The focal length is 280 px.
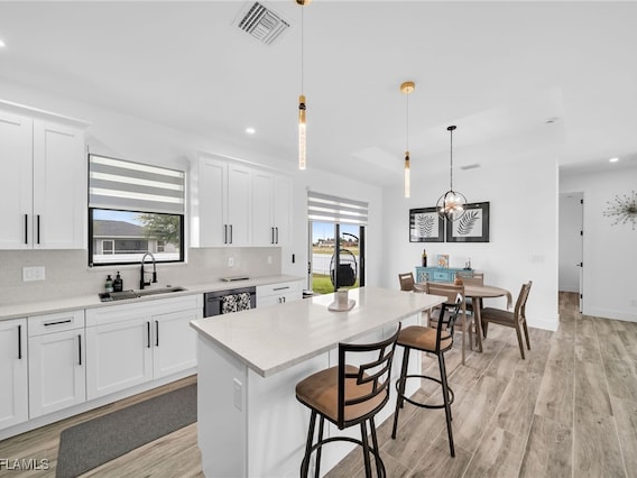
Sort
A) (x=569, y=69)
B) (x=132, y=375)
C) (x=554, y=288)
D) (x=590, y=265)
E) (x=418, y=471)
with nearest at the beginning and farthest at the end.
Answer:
(x=418, y=471) < (x=569, y=69) < (x=132, y=375) < (x=554, y=288) < (x=590, y=265)

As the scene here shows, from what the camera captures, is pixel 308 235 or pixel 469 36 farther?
pixel 308 235

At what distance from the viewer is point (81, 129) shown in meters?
2.52

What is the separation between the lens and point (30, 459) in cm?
192

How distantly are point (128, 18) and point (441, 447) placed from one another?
11.3 feet

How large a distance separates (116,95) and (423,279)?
5147 millimetres

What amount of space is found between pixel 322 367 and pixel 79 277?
2557mm

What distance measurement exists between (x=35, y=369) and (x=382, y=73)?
3.45 meters

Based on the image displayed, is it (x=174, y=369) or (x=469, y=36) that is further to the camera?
(x=174, y=369)

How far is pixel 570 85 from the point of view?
2231 mm

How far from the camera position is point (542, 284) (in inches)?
168

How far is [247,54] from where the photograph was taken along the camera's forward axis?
6.56 feet

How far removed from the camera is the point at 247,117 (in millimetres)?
3009

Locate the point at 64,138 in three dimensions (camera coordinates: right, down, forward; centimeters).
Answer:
(-214, -85, 245)

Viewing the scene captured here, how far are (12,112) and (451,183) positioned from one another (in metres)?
5.44

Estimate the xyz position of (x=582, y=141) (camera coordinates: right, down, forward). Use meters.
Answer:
(3.51, -1.28, 3.51)

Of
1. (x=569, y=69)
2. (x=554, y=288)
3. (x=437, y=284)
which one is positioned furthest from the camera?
(x=554, y=288)

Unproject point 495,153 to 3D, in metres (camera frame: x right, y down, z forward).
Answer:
(2.94, -1.42, 4.47)

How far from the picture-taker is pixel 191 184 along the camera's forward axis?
3431 millimetres

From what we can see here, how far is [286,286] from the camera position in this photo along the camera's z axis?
3.77 metres

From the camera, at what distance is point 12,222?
2258 millimetres

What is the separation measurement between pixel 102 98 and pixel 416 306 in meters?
3.34
